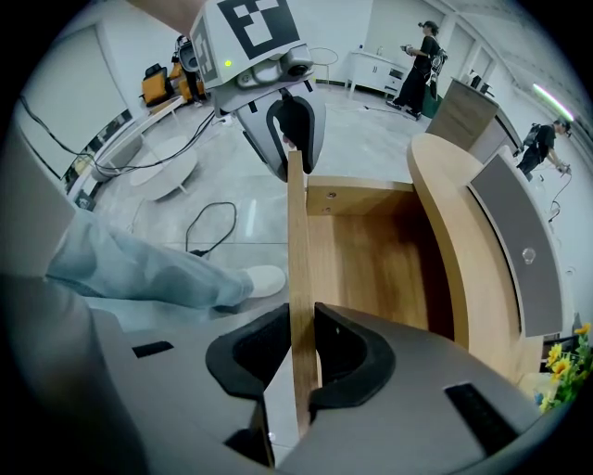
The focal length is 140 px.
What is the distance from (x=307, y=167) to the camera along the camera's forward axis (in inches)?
6.77

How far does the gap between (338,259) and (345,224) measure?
0.171 ft

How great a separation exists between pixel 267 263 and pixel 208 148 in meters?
1.048

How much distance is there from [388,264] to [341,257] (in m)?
0.067

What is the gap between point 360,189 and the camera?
15.5 cm

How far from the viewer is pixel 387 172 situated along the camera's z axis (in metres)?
0.799

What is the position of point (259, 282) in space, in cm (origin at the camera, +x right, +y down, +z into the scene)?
(-15.6, 16.3, 47.1)

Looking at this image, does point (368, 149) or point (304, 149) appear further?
point (368, 149)

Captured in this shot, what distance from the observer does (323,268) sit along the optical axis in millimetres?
170

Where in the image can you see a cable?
[235, 216]

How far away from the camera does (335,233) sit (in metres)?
0.187

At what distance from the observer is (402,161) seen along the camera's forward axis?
0.870 meters

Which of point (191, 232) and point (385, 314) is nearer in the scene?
point (385, 314)

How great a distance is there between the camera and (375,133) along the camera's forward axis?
3.428 feet

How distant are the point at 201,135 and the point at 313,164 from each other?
1538mm

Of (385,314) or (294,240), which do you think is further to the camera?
(385,314)

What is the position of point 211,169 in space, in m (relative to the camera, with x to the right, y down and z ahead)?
(-0.601, -0.441, 0.762)

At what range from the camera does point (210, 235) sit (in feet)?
1.914
